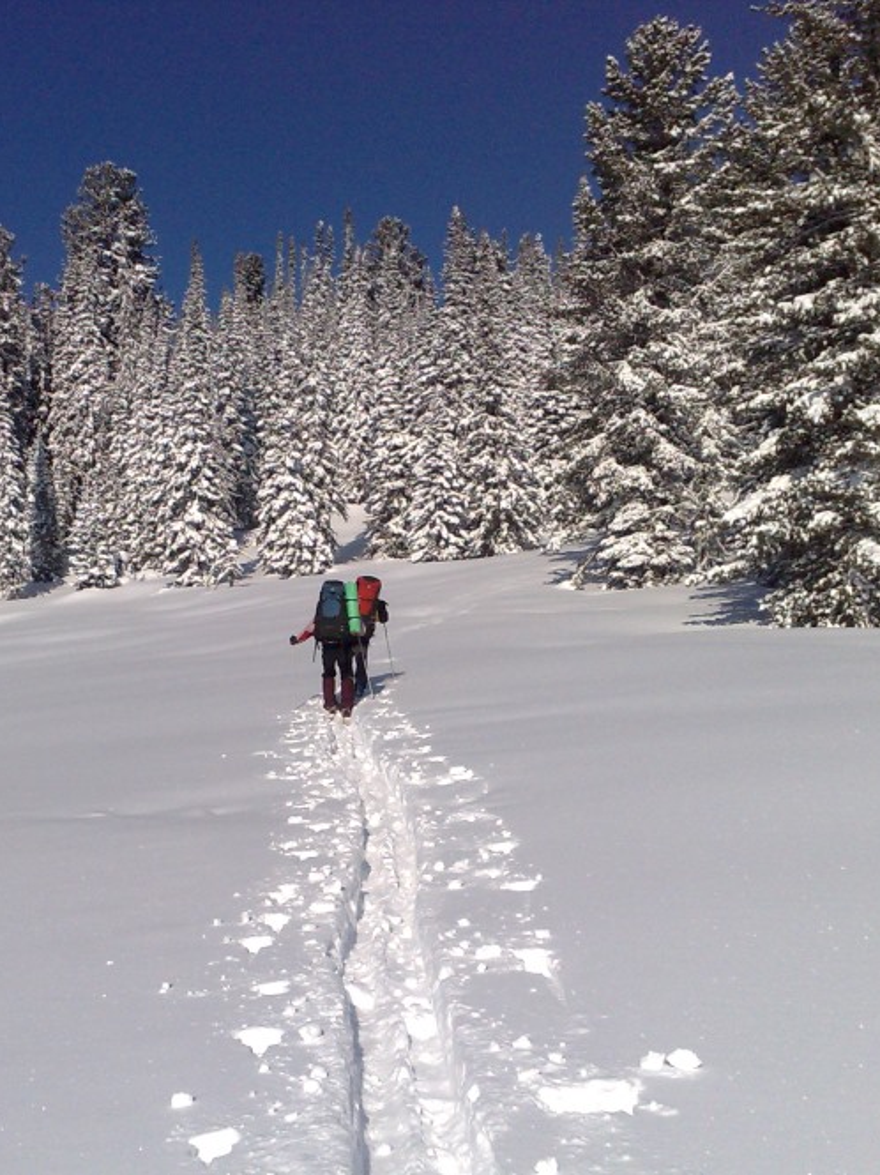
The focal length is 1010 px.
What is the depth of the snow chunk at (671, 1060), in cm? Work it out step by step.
Edges: (640, 1066), (701, 1060)
Actual size ≈ 23.2 cm
Size in pixels = √((701 − 640)² + (1066 − 1060)²) = 61 px
Distance from the camera = focal length × actual size ÷ size in pixels = 1010 × 23.2 ÷ 61 = 384.1 cm
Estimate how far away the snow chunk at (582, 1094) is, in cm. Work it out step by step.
Edges: (537, 1098), (640, 1095)
Actual size ≈ 37.1 cm
Size in pixels = √((640 − 537)² + (1098 − 1095)²) = 103 px
Distance from the camera = focal length × actual size ÷ size in pixels = 1010 × 37.1 ÷ 103 = 363.8 cm
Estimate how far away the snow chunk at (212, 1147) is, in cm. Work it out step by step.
Edges: (194, 1154), (239, 1133)
Actual size ≈ 16.9 cm
Size in pixels = √((239 − 194)² + (1154 − 1133)²) = 50 px
Distance from the camera = focal length × actual size ÷ size in pixels = 1010 × 16.9 ÷ 50 = 341.4 cm
